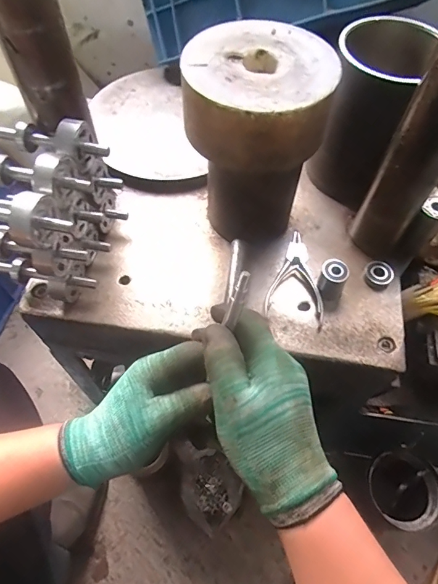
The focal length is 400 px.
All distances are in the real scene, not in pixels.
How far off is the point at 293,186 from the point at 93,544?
0.70 meters

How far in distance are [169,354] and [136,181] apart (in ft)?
1.04

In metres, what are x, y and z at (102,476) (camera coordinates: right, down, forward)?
(-0.094, 0.149, 0.328)

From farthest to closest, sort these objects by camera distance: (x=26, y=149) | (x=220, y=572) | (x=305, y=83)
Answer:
(x=220, y=572) → (x=26, y=149) → (x=305, y=83)

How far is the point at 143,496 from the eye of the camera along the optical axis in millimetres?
780

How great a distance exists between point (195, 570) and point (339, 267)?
2.017 ft

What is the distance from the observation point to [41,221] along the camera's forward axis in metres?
0.38

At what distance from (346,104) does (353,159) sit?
72mm

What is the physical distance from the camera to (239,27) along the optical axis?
40.0 cm

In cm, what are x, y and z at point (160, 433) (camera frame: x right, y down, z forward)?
(-4.7, 11.3, 32.4)

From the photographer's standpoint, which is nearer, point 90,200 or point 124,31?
point 90,200

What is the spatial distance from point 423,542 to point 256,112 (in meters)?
0.79

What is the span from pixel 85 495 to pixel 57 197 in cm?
56.1

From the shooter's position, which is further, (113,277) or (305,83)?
(113,277)

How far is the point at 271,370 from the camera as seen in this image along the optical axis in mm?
290

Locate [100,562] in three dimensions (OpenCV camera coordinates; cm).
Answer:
(-21.3, 48.3, 72.5)

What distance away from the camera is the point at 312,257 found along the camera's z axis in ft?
1.75

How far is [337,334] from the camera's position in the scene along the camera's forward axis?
1.566 feet

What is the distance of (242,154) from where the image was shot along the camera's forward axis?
0.38m

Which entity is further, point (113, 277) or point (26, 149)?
point (113, 277)

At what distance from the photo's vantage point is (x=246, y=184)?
0.48 metres

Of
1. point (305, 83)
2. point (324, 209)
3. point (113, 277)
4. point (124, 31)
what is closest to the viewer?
point (305, 83)

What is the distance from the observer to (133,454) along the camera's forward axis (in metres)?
0.32
